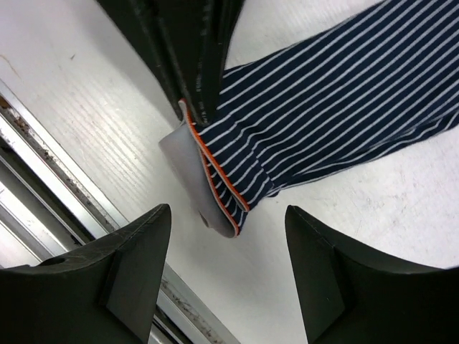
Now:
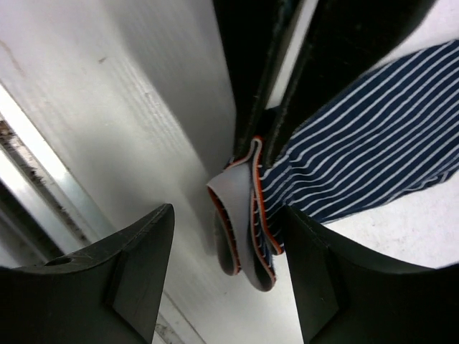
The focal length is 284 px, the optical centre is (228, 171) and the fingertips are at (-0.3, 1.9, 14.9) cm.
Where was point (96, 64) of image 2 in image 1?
[71, 61]
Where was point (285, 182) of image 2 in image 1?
[235, 140]
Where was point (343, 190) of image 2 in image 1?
[310, 145]
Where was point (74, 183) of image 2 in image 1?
[74, 163]
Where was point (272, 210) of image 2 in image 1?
[228, 166]
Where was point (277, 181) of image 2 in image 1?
[223, 138]
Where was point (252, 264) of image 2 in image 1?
[213, 212]
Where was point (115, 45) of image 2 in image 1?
[81, 42]
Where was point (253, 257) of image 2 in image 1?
[215, 206]
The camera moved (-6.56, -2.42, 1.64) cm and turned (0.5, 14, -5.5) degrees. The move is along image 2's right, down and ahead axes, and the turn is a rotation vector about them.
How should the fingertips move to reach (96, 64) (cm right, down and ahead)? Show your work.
Same point in image 1: (71, 61)
Lens distortion: small
Corrected for the turn = (71, 61) rotated by (-0.5, -14, 5.5) degrees = (-21, 23)
Disparity in x = -21 − 96 = -117 px
Pixels from centre = -21 − 228 = -249 px
Depth = (focal length × move right − pixels from centre × move ahead) / disparity = (284 × (-6.56) − (-249) × 1.64) / (-117) = (-1863.04 − (-408.36)) / (-117) = -1454.68 / (-117) = 12.4 cm
Right of the camera = (x − centre x) × depth / focal length = (96 − 228) × 12.4 / 284 = -5.8 cm
Down from the camera = (y − centre y) × depth / focal length = (64 − 171) × 12.4 / 284 = -4.7 cm
Offset = (right, down, depth) − fingertips = (-5.8, -4.7, 12.4) − (-0.3, 1.9, 14.9) = (-5.5, -6.6, -2.5) cm
Between the fingers? no
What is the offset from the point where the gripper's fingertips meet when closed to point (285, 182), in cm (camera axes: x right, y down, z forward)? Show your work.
Same point in image 1: (235, 140)
Lens distortion: small
Corrected for the turn = (235, 140) rotated by (-0.5, -14, 5.5) degrees = (168, 139)
Disparity in x = 168 − 285 = -117 px
Pixels from centre = 168 − 228 = -60 px
Depth = (focal length × move right − pixels from centre × move ahead) / disparity = (284 × (-6.56) − (-60) × 1.64) / (-117) = (-1863.04 − (-98.4)) / (-117) = -1764.64 / (-117) = 15.1 cm
Right of the camera = (x − centre x) × depth / focal length = (285 − 228) × 15.1 / 284 = 3.0 cm
Down from the camera = (y − centre y) × depth / focal length = (182 − 171) × 15.1 / 284 = 0.6 cm
Offset = (right, down, depth) − fingertips = (3.0, 0.6, 15.1) − (-0.3, 1.9, 14.9) = (3.3, -1.3, 0.2) cm
Between the fingers? maybe
